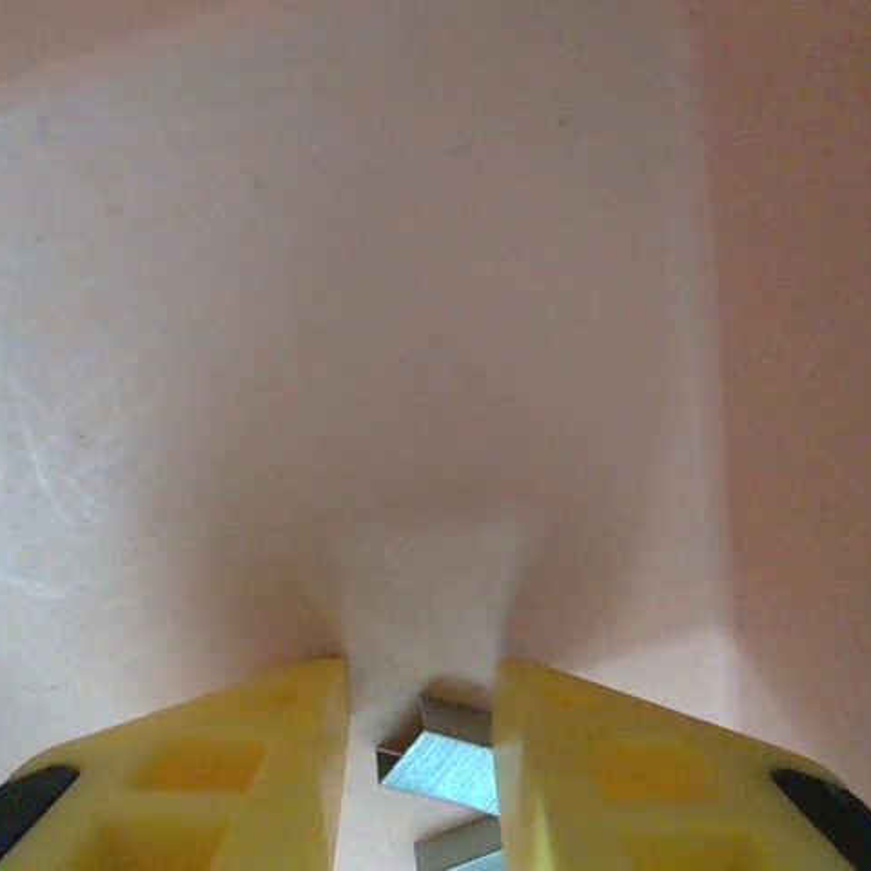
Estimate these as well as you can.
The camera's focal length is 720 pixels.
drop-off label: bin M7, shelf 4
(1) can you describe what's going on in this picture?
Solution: two yellow gripper fingers reach in from the bottom of the view over a plain, pale pinkish surface. between them are a couple of shiny silver metal pieces, partly hidden by the right finger. the rest of the surface is mostly empty, with soft shadows and some faint scratches on the left.
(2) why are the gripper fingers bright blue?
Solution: they aren't blue, the gripper fingers are yellow.
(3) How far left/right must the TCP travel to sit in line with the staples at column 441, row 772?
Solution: 0.3 cm to the right
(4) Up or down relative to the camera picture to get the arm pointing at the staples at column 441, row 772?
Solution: down
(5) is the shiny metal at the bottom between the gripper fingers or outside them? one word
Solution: between
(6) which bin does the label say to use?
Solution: bin M7
